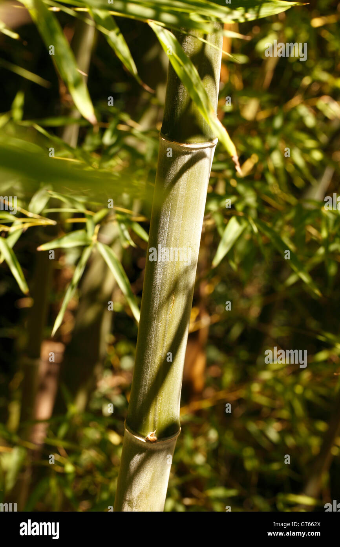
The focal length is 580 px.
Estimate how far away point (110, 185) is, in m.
0.265
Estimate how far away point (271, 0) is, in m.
0.441
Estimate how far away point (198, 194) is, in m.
0.470
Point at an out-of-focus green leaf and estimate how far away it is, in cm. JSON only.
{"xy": [72, 286], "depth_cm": 59.4}
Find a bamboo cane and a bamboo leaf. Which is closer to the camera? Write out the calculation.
Bamboo cane: at (167, 285), depth ≈ 48.6 cm
Bamboo leaf: at (194, 85), depth ≈ 39.7 cm
Depths: 39.7 < 48.6
Answer: bamboo leaf
